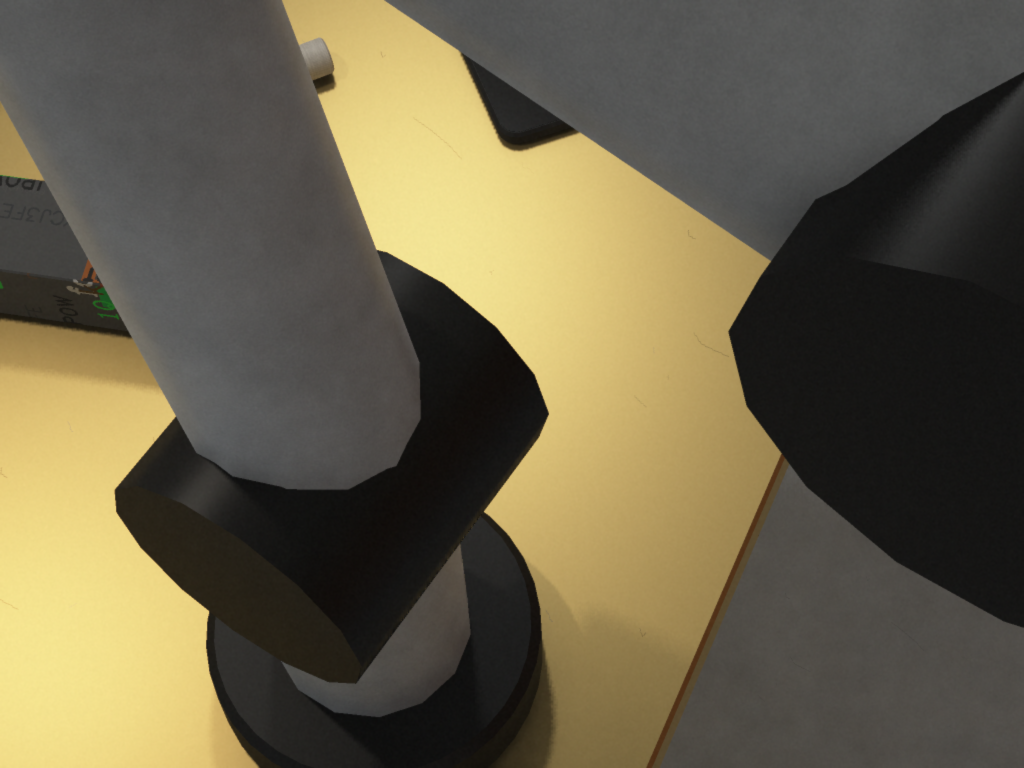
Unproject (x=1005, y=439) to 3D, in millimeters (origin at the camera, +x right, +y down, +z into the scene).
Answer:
(84, 9, 362)

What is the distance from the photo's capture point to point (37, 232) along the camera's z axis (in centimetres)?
97.1

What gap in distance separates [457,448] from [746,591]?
3.484 ft

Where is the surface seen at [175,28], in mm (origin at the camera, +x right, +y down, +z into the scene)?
(-84, -88, 532)

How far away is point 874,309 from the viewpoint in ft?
1.164

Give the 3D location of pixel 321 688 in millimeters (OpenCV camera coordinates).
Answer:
(-75, 120, 840)

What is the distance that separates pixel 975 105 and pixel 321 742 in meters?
0.549

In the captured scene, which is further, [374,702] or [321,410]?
[374,702]

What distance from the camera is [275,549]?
68.3cm

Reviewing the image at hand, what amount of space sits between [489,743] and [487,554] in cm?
8.0

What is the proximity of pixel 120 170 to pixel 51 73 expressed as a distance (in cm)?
3.7

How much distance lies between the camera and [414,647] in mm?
810

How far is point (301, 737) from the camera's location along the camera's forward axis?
2.797ft

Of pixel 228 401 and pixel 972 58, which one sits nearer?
pixel 972 58

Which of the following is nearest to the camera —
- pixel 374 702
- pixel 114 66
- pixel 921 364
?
pixel 921 364

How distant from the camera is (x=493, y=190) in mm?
1021

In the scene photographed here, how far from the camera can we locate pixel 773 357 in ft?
1.271

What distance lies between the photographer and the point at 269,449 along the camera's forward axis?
670 millimetres

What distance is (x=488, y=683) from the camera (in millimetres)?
861

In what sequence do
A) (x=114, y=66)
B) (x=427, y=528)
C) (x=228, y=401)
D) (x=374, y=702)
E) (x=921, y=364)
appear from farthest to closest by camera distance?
1. (x=374, y=702)
2. (x=427, y=528)
3. (x=228, y=401)
4. (x=114, y=66)
5. (x=921, y=364)

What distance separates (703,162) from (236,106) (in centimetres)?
20.9

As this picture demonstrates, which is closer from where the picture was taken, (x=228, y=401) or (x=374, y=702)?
(x=228, y=401)

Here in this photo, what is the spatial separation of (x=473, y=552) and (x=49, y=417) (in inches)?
8.51
